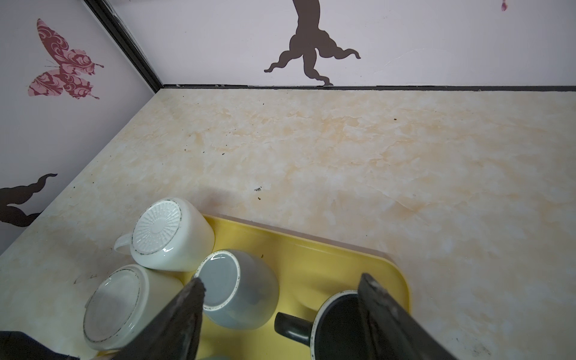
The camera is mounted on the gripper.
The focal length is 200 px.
The displacement from the fingertips to the upright black mug seen at (337, 327) in the end-effector frame is five centimetres right, nine centimetres down and three centimetres forward.
Straight-line range from the fingertips to the yellow tray seen at (311, 249): twenty-one centimetres.
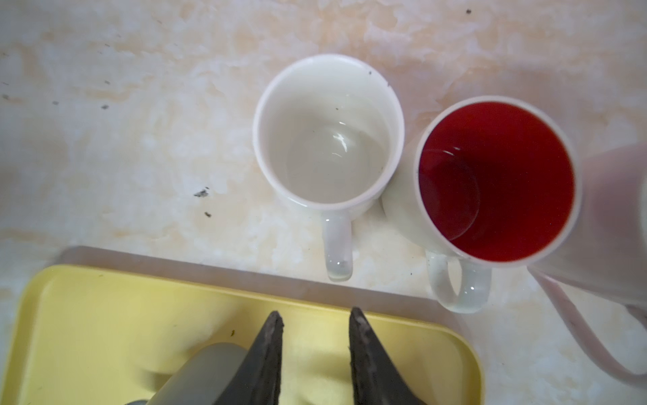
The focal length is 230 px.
The displacement from the fingertips to the white mug seen at (325, 140) in the end-effector frame is one centimetre right, four centimetres up and fourteen centimetres forward.
Straight-line range from the fingertips to the red-lined mug seen at (490, 182): sixteen centimetres.
